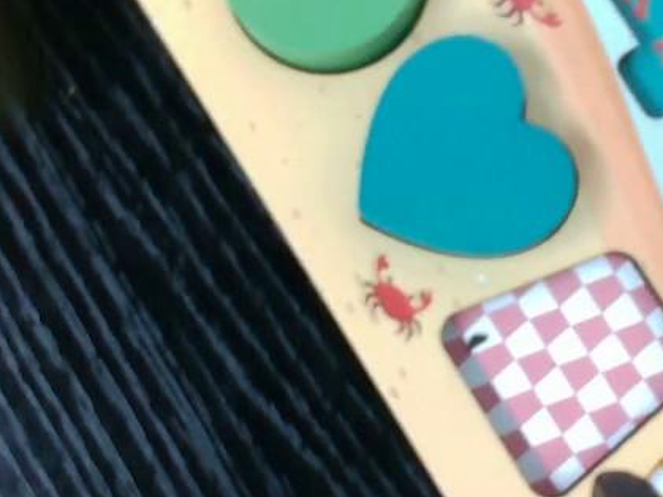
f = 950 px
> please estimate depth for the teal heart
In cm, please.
16.0 cm
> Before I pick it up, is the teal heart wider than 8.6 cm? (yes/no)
no
